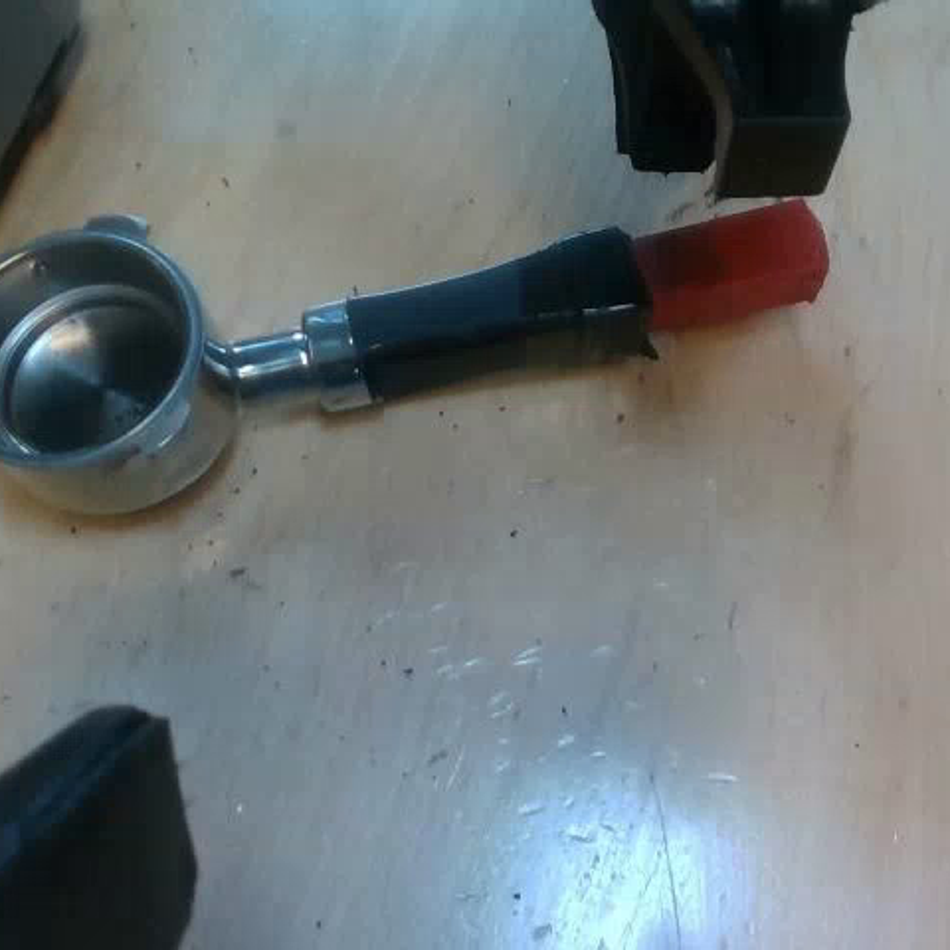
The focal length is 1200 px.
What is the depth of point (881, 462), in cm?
29.9
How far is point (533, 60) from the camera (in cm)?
34.8
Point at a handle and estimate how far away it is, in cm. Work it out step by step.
Pixel: (569, 305)
Endpoints: (354, 347), (646, 289)
Span in pixels = √((646 − 354)² + (347 − 289)²) = 298 px
Actual span ≈ 7.0 cm
Depth = focal length × actual span / span in pixels = 1200 × 7.0 / 298 = 28.2 cm
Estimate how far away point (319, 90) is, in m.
0.342
